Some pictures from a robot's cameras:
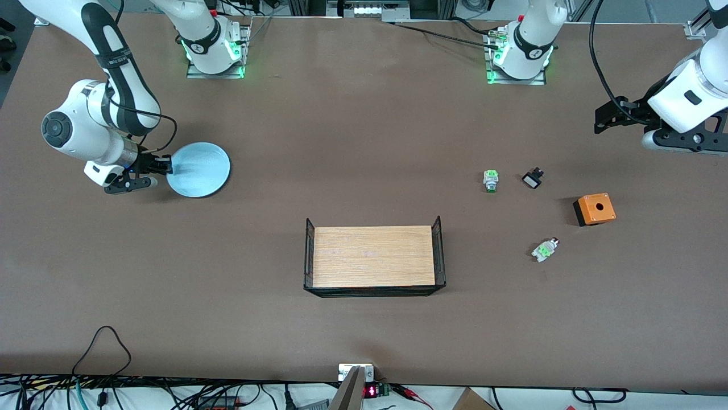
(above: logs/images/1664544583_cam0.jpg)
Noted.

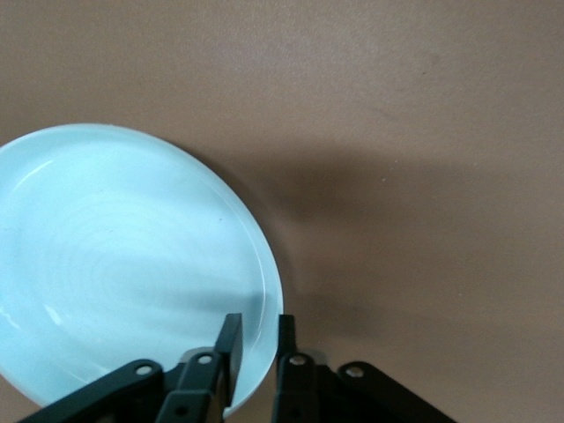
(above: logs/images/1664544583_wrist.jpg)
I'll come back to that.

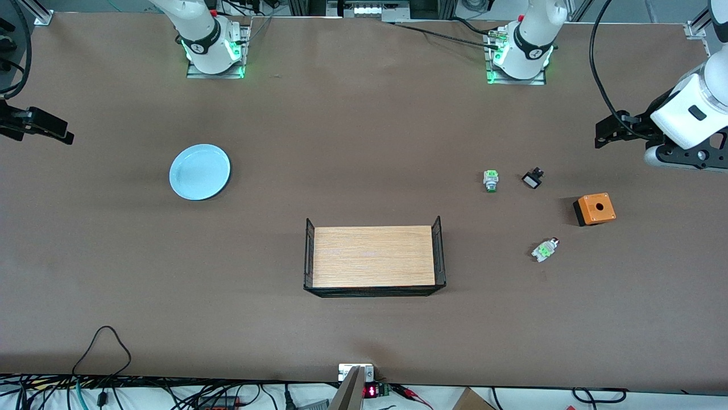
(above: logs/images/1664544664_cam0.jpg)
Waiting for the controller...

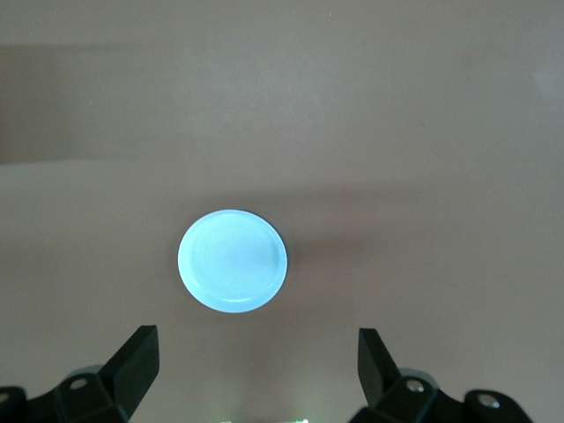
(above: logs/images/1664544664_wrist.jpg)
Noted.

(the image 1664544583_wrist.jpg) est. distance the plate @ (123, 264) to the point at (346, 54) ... 15.6 centimetres.
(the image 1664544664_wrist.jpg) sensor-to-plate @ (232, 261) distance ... 59.1 centimetres.
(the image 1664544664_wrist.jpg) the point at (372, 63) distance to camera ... 52.5 centimetres.
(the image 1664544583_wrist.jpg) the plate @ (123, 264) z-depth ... 18.5 centimetres.
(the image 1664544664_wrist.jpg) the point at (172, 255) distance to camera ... 59.2 centimetres.
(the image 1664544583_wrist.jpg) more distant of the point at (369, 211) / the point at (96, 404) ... The point at (369, 211).
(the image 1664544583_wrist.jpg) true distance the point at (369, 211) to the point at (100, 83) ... 15.0 centimetres.
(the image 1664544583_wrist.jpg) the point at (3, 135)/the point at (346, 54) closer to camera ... The point at (346, 54).
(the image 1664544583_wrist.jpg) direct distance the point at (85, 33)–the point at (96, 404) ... 16.3 centimetres.
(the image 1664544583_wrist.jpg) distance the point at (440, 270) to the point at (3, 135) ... 24.4 centimetres.
